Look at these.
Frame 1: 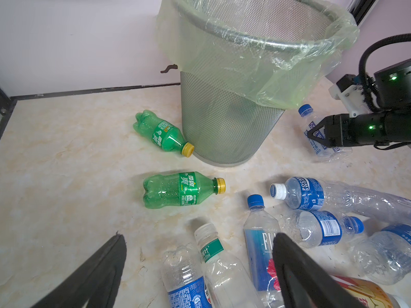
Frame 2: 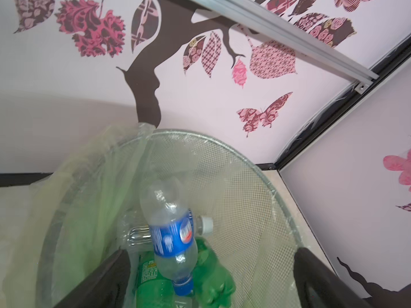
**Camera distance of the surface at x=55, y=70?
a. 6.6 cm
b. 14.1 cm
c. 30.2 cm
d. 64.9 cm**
c

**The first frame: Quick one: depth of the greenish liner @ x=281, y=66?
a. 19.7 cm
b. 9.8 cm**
a

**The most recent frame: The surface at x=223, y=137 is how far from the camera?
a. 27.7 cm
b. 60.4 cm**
b

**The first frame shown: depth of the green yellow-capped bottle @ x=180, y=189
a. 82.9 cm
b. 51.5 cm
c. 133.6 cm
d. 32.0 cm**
d

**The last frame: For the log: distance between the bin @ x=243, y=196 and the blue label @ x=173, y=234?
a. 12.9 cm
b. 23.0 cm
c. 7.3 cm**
a

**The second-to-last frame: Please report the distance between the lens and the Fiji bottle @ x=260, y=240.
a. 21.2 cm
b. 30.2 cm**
b

